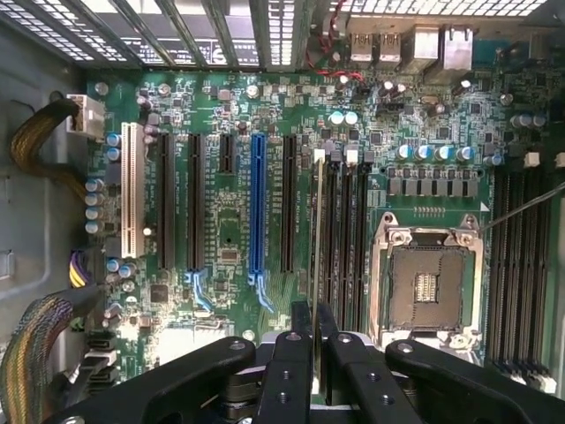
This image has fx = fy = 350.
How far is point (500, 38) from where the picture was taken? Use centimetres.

21.3 cm

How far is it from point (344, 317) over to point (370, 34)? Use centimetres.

18.0 cm

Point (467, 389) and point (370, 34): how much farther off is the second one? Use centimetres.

12.4 cm

